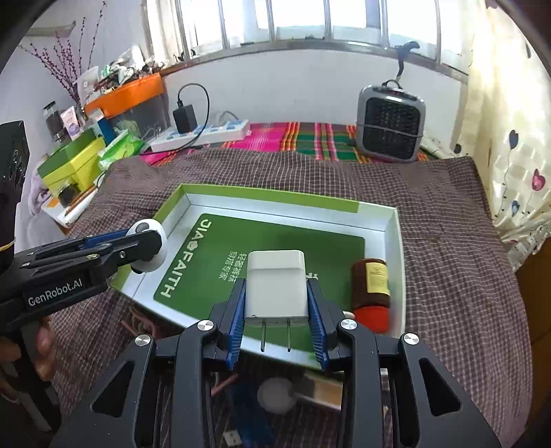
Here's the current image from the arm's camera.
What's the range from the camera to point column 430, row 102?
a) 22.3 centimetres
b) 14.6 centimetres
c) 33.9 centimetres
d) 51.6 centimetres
c
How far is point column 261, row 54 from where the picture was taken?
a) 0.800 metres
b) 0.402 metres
b
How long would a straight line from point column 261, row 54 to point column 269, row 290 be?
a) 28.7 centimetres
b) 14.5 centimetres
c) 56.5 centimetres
c
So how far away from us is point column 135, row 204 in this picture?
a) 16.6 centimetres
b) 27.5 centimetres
b
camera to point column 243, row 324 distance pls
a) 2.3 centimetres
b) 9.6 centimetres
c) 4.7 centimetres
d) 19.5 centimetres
b
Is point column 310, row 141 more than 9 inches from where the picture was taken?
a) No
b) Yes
b
